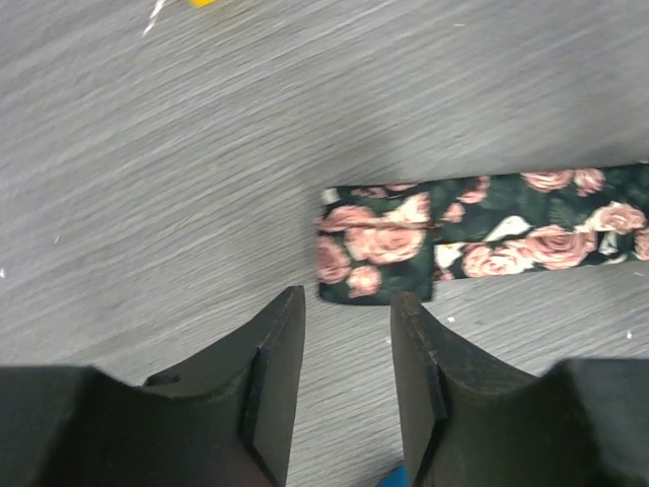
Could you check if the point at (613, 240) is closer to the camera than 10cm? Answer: no
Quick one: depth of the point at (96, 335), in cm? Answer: 24.5cm
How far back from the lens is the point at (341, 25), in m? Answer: 0.213m
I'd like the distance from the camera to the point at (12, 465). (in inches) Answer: 1.2in
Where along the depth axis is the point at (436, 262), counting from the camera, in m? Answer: 0.199m
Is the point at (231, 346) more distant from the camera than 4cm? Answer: yes
